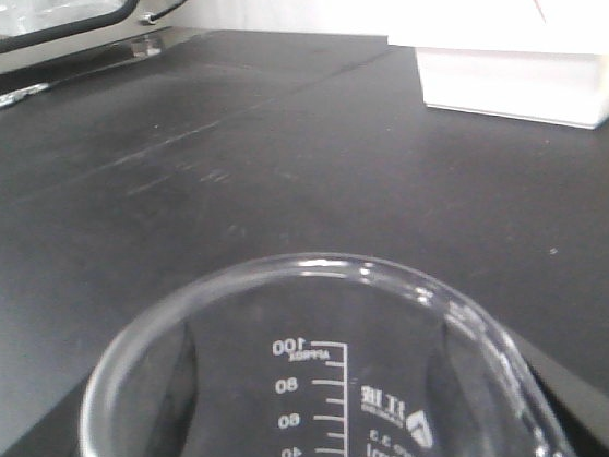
How far away from the viewer does the point at x=497, y=394 sit?
A: 2.0 centimeters B: 4.2 centimeters C: 8.8 centimeters
C
From the point at x=117, y=14, how far is the point at x=497, y=394?
A: 79.2 centimeters B: 17.5 centimeters C: 37.2 centimeters
A
Relative to the camera, is the point at x=217, y=297 farther off than the point at x=203, y=112?
A: No B: Yes
A
From the camera, how far is the point at x=143, y=53?
A: 152.8 centimeters B: 81.1 centimeters
B
Depth reading at the point at x=21, y=309?
A: 27.7 centimeters B: 44.3 centimeters
A
how far the point at x=203, y=112 from the point at x=217, y=297
A: 87.6 centimeters B: 44.4 centimeters
B
